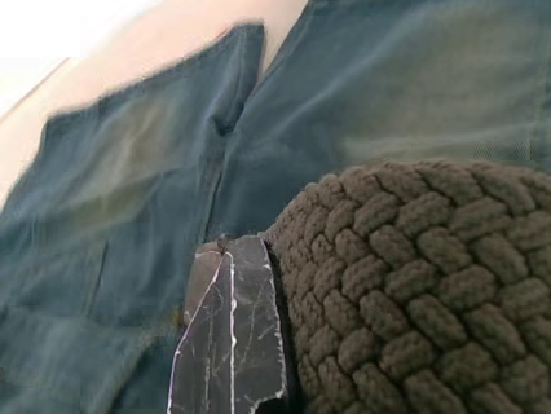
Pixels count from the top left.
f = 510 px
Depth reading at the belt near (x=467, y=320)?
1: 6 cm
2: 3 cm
1

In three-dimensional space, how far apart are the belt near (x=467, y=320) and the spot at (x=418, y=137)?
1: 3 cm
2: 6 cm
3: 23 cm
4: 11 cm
3

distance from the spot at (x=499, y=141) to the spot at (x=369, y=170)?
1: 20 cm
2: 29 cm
1

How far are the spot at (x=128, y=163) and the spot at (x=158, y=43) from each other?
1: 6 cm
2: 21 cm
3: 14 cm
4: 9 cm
2

